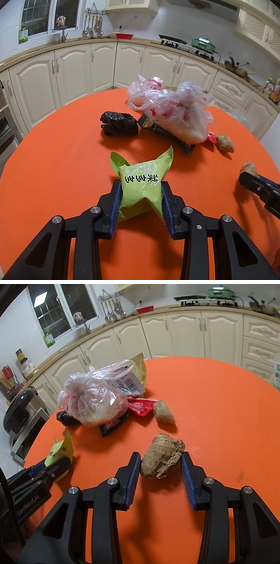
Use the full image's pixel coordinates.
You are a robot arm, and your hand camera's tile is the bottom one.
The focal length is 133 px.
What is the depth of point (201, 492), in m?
0.071
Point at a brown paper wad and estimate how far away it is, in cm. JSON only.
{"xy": [163, 457], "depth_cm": 10.8}
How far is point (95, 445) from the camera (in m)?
0.176
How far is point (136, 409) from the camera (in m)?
0.186
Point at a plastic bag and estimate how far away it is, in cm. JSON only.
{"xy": [91, 398], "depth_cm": 15.1}
